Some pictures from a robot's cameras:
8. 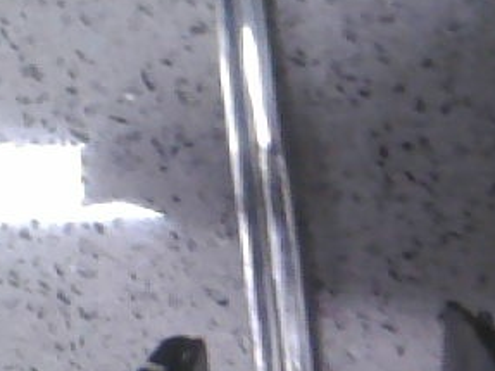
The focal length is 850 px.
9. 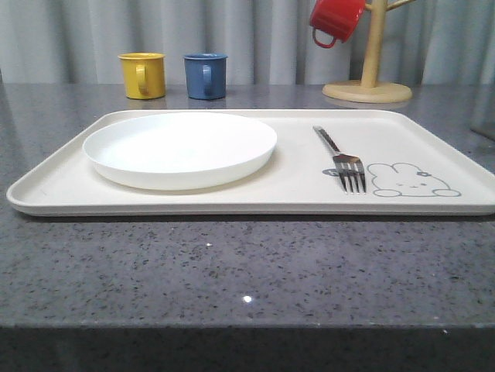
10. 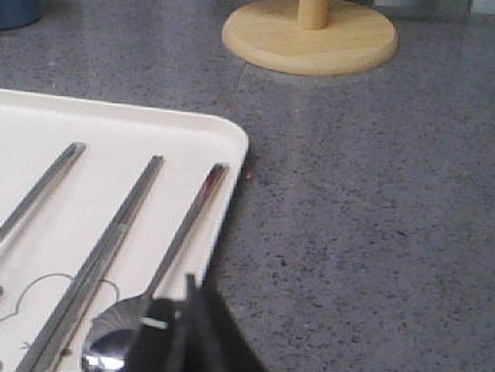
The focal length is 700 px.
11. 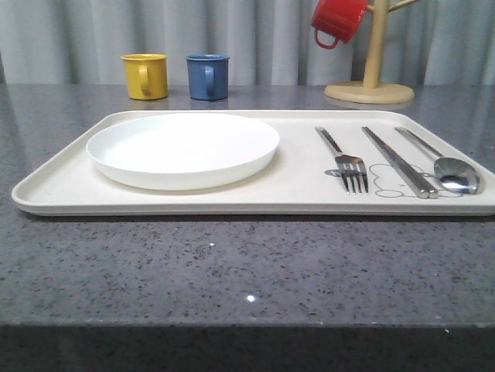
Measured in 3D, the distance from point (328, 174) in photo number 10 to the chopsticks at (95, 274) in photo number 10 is 16.5 centimeters.
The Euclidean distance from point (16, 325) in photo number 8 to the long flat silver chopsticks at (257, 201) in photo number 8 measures 5.4 centimeters.
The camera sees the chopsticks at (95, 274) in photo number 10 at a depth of 35.1 centimeters.
